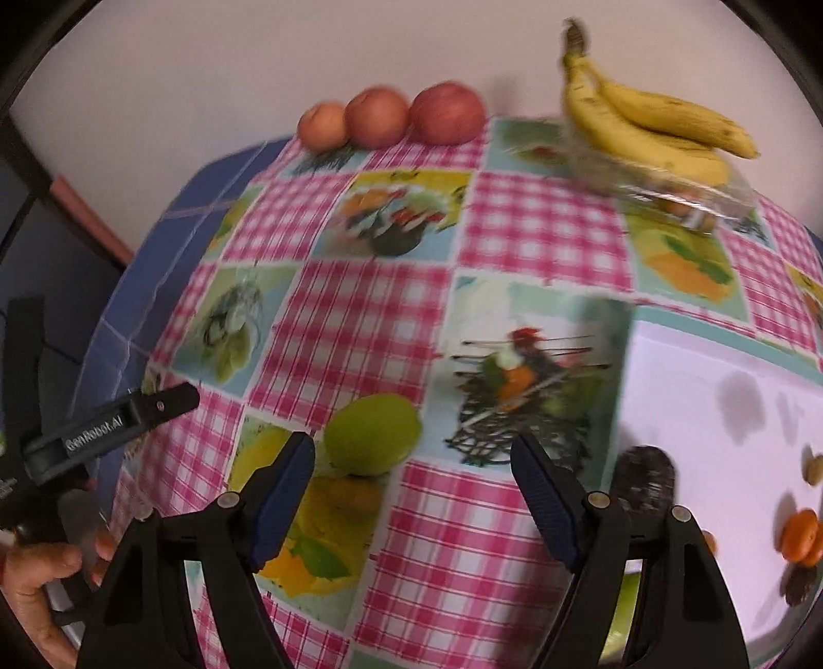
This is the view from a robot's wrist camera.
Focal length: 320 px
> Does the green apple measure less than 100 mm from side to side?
yes
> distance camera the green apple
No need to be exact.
142 mm
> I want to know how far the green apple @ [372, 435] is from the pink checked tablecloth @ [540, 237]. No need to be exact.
170 mm
